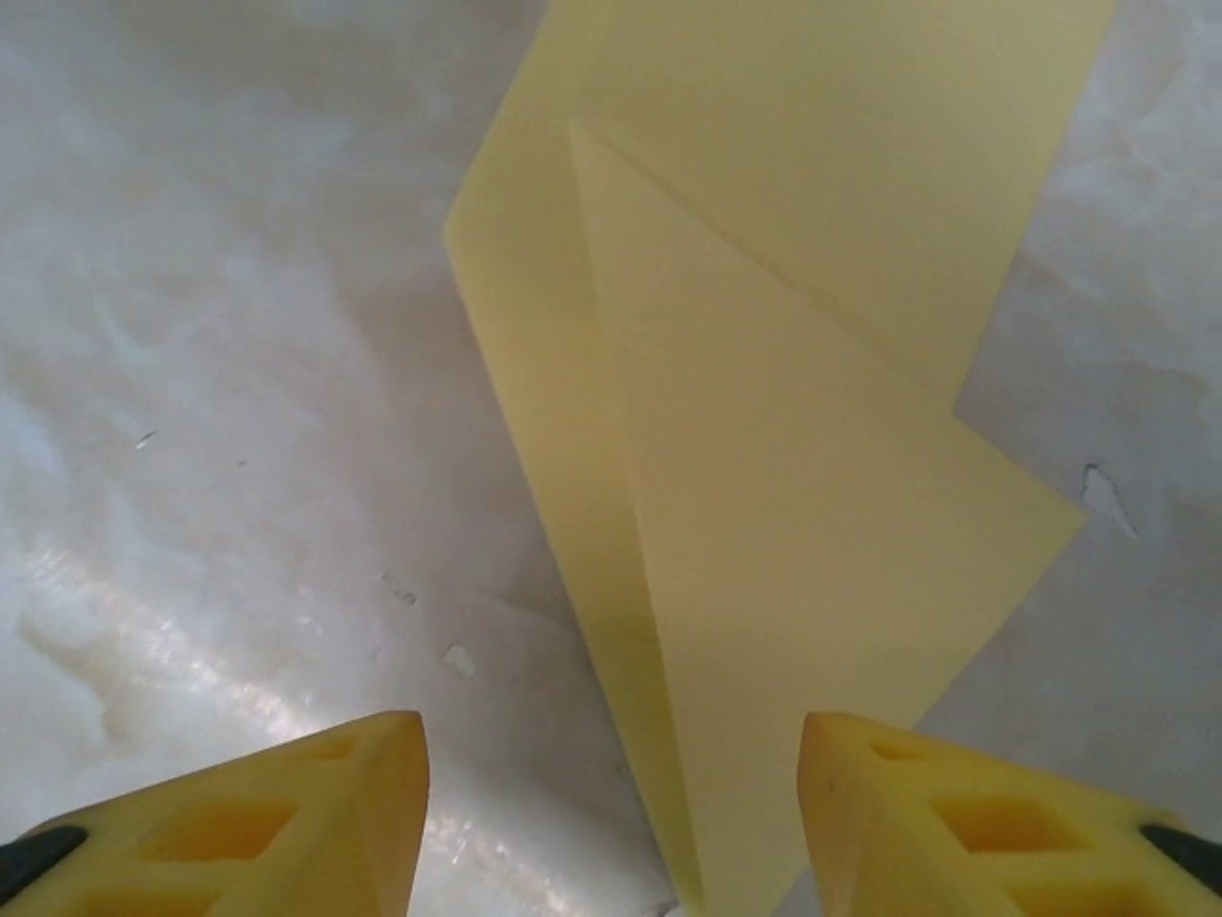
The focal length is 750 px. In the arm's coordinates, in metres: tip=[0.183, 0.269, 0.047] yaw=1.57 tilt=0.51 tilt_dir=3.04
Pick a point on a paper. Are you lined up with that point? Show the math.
Paper: at (842, 543)
Spot straight below the gripper: (602, 679)
Offset right in the picture ≈ 0.045 m
Offset up in the picture ≈ 0.024 m
Picture right, in the arm's axes = (cos(yaw), sin(yaw)) = (cos(1.57), sin(1.57)) = (0.001, 1.000)
Picture up, in the arm's axes = (-sin(yaw), cos(yaw)) = (-1.000, 0.001)
Move = offset right × picture right + offset up × picture up = 0.045 × (0.001, 1.000) + 0.024 × (-1.000, 0.001) = (-0.024, 0.045) m
Target = tip + move = (0.183, 0.269) + (-0.024, 0.045) = (0.159, 0.314) m
Length of the move = √((-0.024)² + 0.045²) = 0.051 m
Lined up (within 0.02 m)? 0.051 ≥ 0.02, so no
